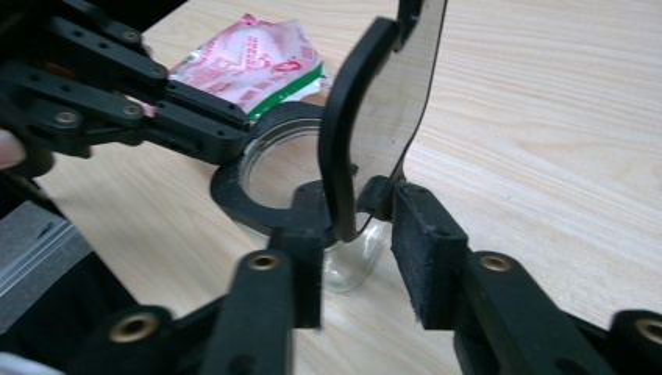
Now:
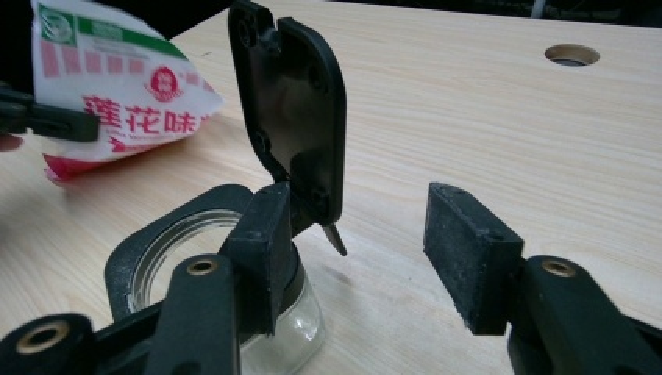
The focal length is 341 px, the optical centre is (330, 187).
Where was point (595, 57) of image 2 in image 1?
out of view
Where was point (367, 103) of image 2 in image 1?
[451, 28]
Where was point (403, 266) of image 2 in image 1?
[501, 186]
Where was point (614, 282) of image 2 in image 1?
out of view
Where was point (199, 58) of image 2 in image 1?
out of view
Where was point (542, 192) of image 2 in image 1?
[655, 116]
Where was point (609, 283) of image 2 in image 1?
out of view
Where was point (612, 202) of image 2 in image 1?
out of view
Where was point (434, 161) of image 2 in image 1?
[529, 86]
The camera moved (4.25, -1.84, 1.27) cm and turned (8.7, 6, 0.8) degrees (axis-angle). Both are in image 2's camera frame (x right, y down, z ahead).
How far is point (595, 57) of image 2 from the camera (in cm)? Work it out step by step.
Match in image 1: out of view, so can't triangulate
Estimated depth ≈ 35.3 cm
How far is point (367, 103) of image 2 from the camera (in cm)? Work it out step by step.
Match in image 1: (451, 28)
Lens distortion: small
Without the rotation = (451, 28) rotated by (-8.7, -6, -0.8) degrees = (405, 90)
Shift in x = 405 − 367 = 38 px
Pixels from centre = 405 − 330 = 75 px
Depth = (focal length × move right − pixels from centre × move ahead) ÷ shift = (341 × 4.25 − 75 × 1.27) ÷ 38 = (1449.25 − 95.25) ÷ 38 = 1354 ÷ 38 = 35.6 cm
